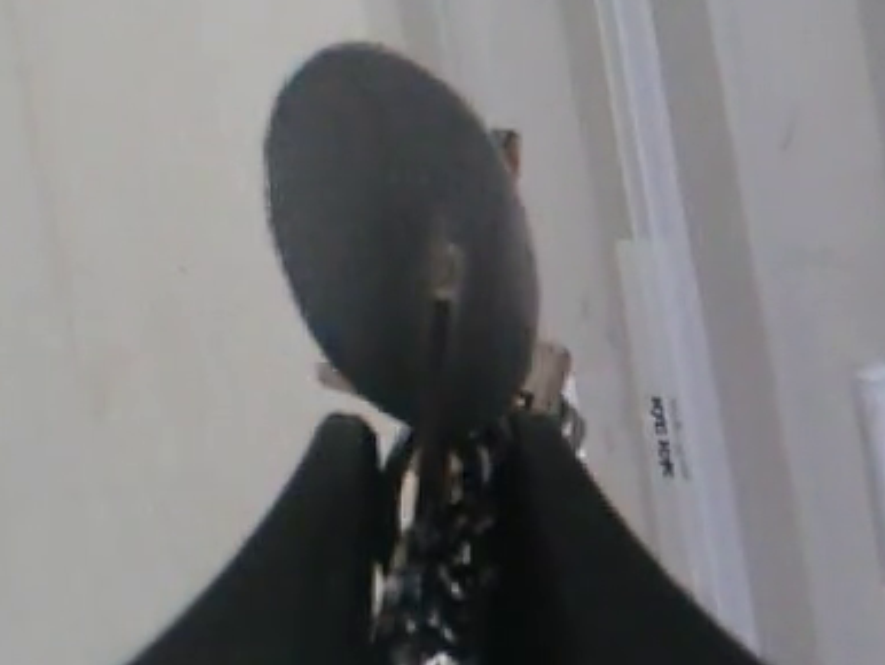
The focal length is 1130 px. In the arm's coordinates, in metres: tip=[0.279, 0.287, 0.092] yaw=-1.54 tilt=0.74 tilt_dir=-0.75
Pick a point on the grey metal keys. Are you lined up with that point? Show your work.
Grey metal keys: at (402, 269)
Going straight down, the gripper lands at: (136, 434)
Error right in the image ≈ -0.013 m, after correcting for the viewing angle (in raw pixels, the point is right of the landing spot)
Error up in the image ≈ 0.023 m
Image right, in the arm's axes = (cos(yaw), sin(yaw)) = (cos(-1.54), sin(-1.54)) = (0.031, -1.000)
Image up, in the arm's axes = (-sin(yaw), cos(yaw)) = (1.000, 0.031)
Move = error right × image right + error up × image up = -0.013 × (0.031, -1.000) + 0.023 × (1.000, 0.031) = (0.023, 0.014) m
Goal = tip + move = (0.279, 0.287) + (0.023, 0.014) = (0.302, 0.301) m
Length of the move = √(0.023² + 0.014²) = 0.027 m
Lined up (within 0.02 m)? 0.027 ≥ 0.02, so no
